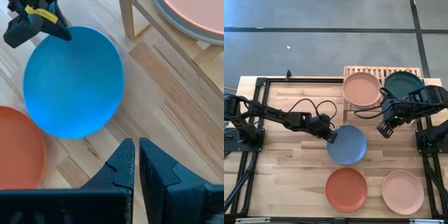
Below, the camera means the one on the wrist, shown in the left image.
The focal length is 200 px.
Prompt: What distance is the blue plate at (x=74, y=81) from the camera at? Report lengths in centimeters. Roughly is fine.
Response: 38 centimeters

Prompt: Would you say the blue plate at (x=74, y=81) is wider than 12 centimeters? Yes or no?
Response: Yes

